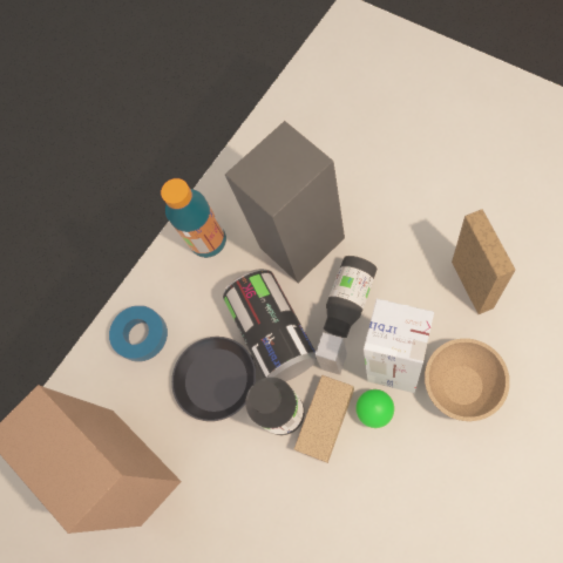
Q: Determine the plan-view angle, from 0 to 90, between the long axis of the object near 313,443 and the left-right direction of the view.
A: approximately 68°
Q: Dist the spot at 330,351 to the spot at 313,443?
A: approximately 10.6 centimeters
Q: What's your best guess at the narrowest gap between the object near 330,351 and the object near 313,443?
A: approximately 0.9 centimeters
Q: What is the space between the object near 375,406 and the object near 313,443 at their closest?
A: approximately 1.0 centimeters
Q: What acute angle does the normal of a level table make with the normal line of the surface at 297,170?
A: approximately 0°
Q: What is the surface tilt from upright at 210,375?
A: approximately 90°
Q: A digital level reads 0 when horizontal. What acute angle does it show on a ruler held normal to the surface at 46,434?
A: approximately 90°
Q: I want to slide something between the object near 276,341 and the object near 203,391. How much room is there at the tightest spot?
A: approximately 0.7 centimeters
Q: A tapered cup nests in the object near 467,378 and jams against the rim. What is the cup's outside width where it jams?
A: approximately 8.1 centimeters
